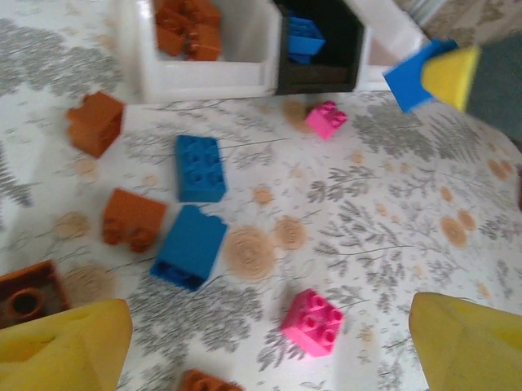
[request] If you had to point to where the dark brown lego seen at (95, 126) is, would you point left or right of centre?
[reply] left
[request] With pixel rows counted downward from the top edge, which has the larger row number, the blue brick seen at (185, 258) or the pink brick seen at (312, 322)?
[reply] the pink brick
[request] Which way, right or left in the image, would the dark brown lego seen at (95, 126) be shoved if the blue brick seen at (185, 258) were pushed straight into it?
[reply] left
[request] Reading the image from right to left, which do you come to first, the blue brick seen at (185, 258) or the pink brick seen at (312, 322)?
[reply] the pink brick
